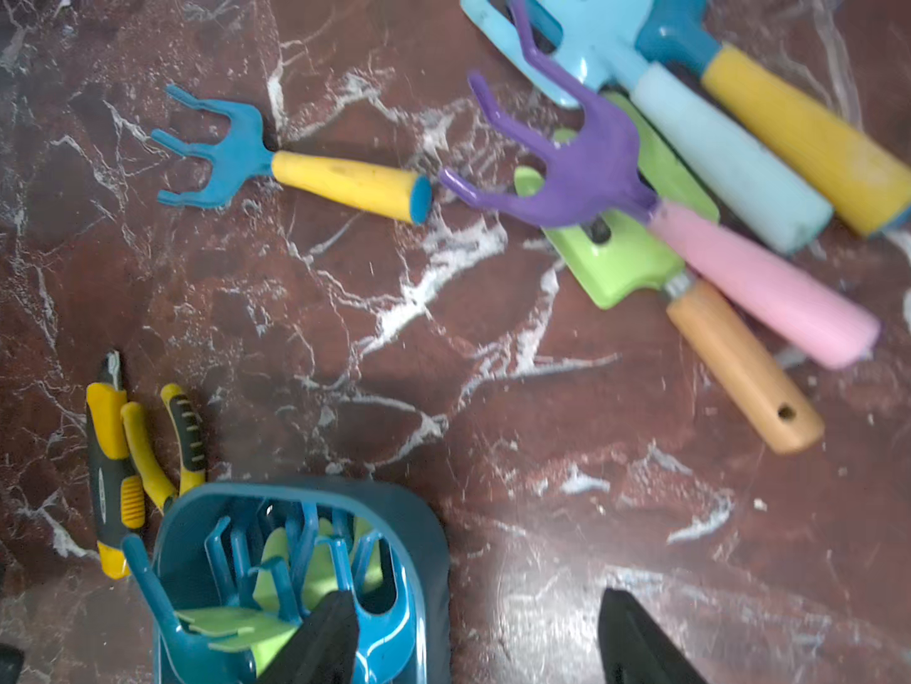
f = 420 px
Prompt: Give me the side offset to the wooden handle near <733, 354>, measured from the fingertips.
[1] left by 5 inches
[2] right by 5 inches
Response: 2

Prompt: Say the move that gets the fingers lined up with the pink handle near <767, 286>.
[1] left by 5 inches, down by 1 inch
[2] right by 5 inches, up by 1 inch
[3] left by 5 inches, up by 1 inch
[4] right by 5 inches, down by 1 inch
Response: 2

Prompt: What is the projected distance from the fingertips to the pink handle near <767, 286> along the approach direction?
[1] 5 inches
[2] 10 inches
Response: 1

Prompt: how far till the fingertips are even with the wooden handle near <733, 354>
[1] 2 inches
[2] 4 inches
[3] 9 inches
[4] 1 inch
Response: 2

